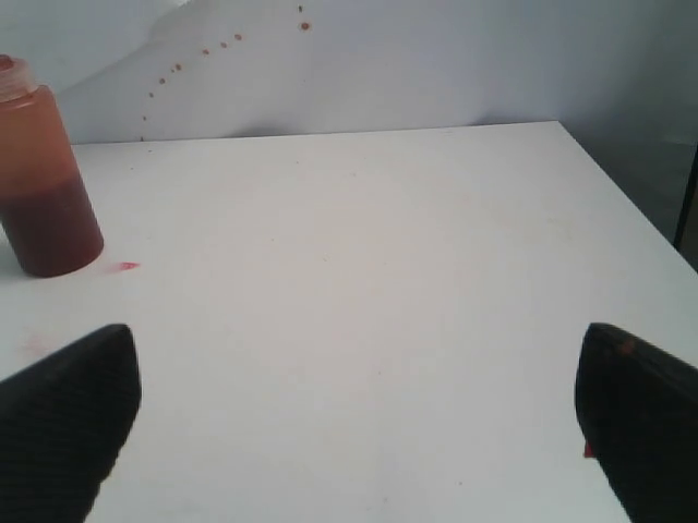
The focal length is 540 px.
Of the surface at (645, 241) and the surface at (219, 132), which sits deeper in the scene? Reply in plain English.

The surface at (219, 132) is the more distant one.

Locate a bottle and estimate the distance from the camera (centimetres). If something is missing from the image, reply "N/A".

(44, 185), 43 centimetres

